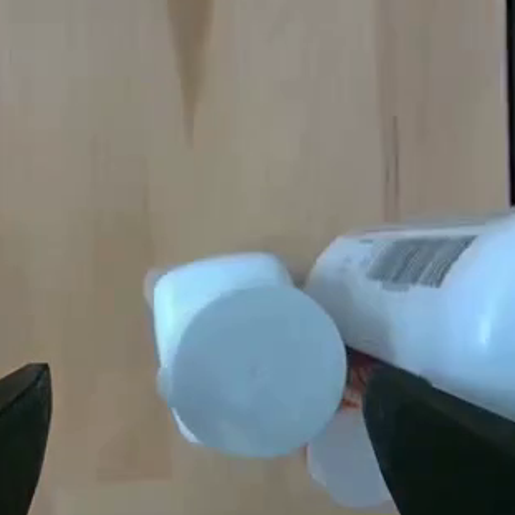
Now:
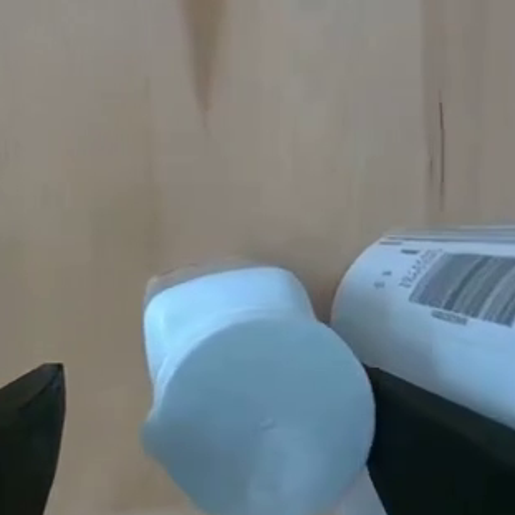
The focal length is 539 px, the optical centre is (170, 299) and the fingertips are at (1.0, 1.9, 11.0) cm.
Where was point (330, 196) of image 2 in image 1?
[301, 193]
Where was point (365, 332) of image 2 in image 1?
[331, 305]
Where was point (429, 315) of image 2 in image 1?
[381, 288]
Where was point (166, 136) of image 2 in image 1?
[157, 144]
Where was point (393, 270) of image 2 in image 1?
[354, 257]
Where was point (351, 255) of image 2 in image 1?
[321, 246]
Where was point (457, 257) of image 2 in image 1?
[401, 242]
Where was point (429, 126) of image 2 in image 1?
[385, 133]
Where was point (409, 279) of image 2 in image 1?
[366, 262]
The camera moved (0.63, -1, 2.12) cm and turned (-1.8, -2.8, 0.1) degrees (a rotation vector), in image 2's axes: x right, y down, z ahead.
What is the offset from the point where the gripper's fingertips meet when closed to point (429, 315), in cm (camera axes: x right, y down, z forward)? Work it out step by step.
Match in image 1: (381, 288)
Lens distortion: small
Without the rotation = (381, 288) rotated by (1.8, 2.8, -0.1) degrees = (412, 270)
Shift in y = 270 - 315 = -45 px
Pixels from centre = 270 - 299 = -29 px
Depth = (focal length * move down - pixels from centre * move ahead) / shift = (539 * (-1) - (-29) * 2.12) / (-45) = (-539 - (-61.48)) / (-45) = -477.52 / (-45) = 10.6 cm
Right of the camera = (x - centre x) * depth / focal length = (429 - 170) * 10.6 / 539 = 5.1 cm
Down from the camera = (y - centre y) * depth / focal length = (315 - 299) * 10.6 / 539 = 0.3 cm
From the fingertips = (right, down, depth) - fingertips = (5.1, 0.3, 10.6) - (1.0, 1.9, 11.0) = (4.1, -1.6, -0.4) cm
If I closed now, would that point be between the fingertips? maybe
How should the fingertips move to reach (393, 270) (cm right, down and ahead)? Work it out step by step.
Match in image 1: (354, 257)
Lens distortion: small
Without the rotation = (354, 257) rotated by (1.8, 2.8, -0.1) degrees = (384, 239)
Shift in y = 239 - 270 = -31 px
Pixels from centre = 239 - 299 = -60 px
Depth = (focal length * move down - pixels from centre * move ahead) / shift = (539 * (-1) - (-60) * 2.12) / (-31) = (-539 - (-127.2)) / (-31) = -411.8 / (-31) = 13.3 cm
Right of the camera = (x - centre x) * depth / focal length = (393 - 170) * 13.3 / 539 = 5.5 cm
Down from the camera = (y - centre y) * depth / focal length = (270 - 299) * 13.3 / 539 = -0.7 cm
From the fingertips = (right, down, depth) - fingertips = (5.5, -0.7, 13.3) - (1.0, 1.9, 11.0) = (4.5, -2.6, 2.3) cm
If I closed now, would that point be between the fingertips? no
